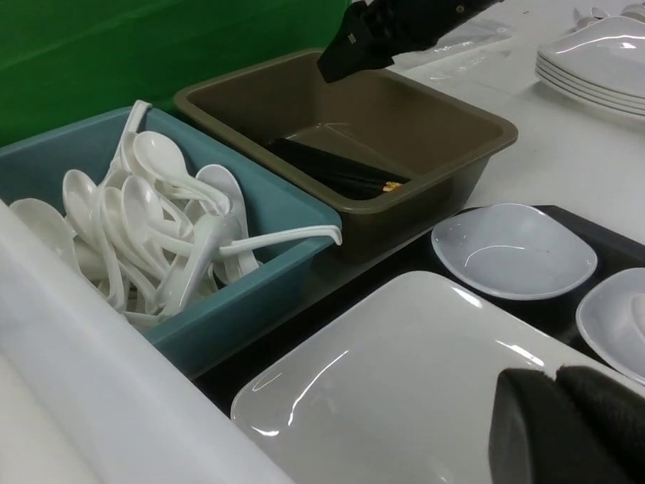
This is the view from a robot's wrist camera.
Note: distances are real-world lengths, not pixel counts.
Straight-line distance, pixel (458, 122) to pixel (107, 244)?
37.0cm
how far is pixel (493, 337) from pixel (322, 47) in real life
46.9cm
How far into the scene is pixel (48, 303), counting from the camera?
35.9cm
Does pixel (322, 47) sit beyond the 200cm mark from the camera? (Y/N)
N
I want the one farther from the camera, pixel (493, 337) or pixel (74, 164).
Pixel (74, 164)
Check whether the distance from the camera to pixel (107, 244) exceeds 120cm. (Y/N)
N
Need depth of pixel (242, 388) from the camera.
45.4cm
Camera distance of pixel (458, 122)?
66.2cm
